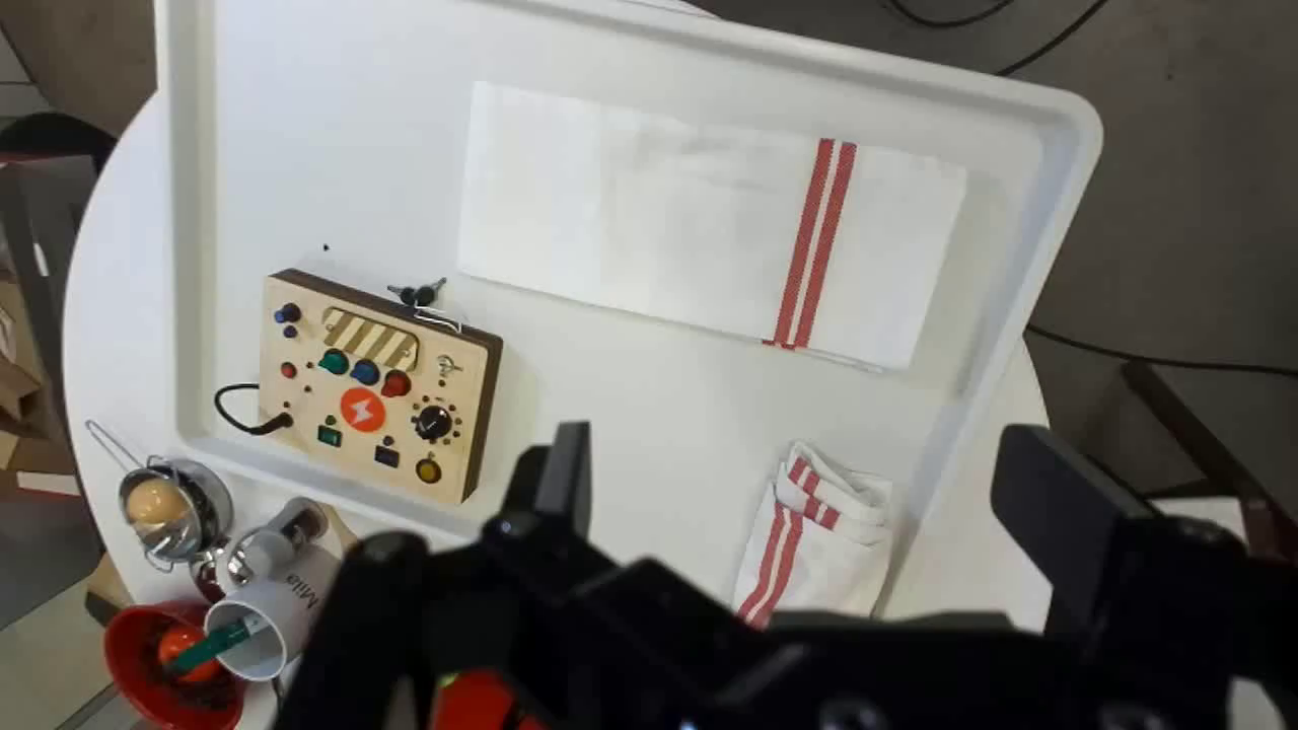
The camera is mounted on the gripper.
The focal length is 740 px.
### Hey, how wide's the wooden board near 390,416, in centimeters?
20.0cm

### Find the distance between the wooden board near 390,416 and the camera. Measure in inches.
23.7in

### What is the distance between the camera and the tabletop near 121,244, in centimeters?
65.1cm

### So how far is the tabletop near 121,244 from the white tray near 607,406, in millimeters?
454mm

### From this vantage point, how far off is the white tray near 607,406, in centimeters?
59.2cm

